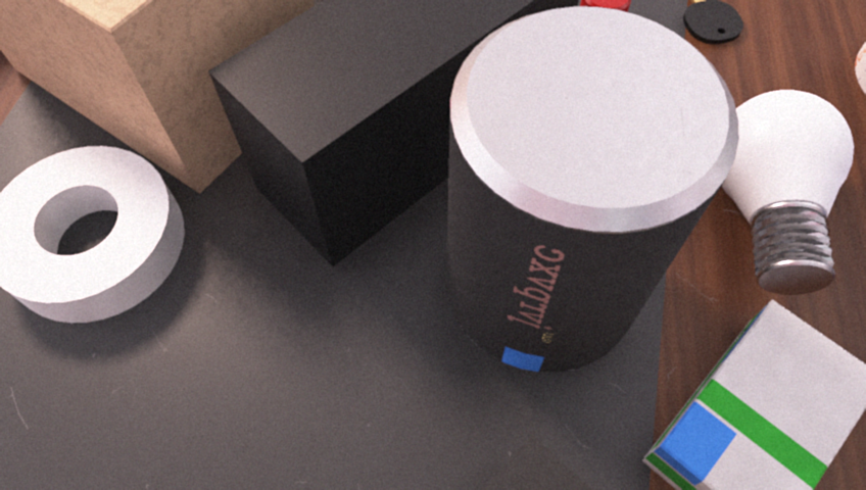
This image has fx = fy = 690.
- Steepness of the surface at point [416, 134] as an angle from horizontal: 90 degrees
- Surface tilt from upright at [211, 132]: 0 degrees
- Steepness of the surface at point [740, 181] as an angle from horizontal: 81 degrees
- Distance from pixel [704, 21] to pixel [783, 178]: 123 mm
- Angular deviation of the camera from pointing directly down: 29 degrees
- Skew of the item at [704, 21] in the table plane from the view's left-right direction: 76 degrees
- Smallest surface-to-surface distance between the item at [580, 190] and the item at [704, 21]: 121 mm
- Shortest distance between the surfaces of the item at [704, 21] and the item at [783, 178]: 62 mm
